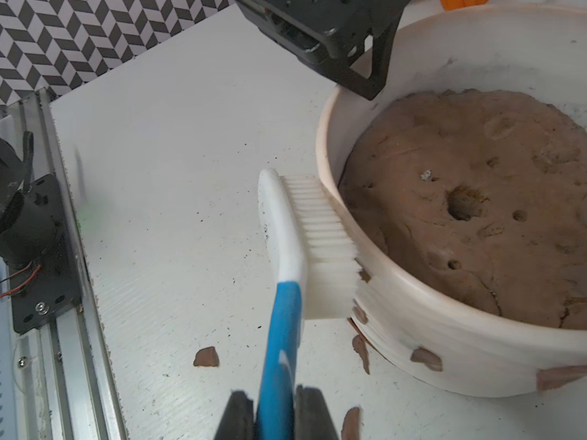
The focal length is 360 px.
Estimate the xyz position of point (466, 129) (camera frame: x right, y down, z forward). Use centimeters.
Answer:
(11.2, -5.7, 25.2)

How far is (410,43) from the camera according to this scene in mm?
241

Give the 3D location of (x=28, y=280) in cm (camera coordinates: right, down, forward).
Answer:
(-27.8, 6.0, 34.7)

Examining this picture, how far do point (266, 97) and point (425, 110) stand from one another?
24.7 centimetres

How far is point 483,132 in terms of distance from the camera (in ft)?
0.817

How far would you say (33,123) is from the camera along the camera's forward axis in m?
0.481

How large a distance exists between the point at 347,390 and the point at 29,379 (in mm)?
285

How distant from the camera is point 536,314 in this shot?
19.3 cm

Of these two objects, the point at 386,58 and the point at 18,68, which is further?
the point at 18,68

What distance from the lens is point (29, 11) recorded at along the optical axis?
456 millimetres

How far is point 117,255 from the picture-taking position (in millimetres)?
367

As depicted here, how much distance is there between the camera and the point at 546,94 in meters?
0.254

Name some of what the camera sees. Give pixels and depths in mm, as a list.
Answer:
- white brush (319, 244): 130 mm
- brown soil mound (503, 206): 223 mm
- cream ceramic pot (492, 350): 158 mm

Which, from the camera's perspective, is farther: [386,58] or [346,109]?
[346,109]

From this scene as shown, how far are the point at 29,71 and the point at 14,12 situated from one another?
0.085 m

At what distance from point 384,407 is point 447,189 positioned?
0.163 meters

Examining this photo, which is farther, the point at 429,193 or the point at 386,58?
the point at 429,193

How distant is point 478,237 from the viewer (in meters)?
0.213
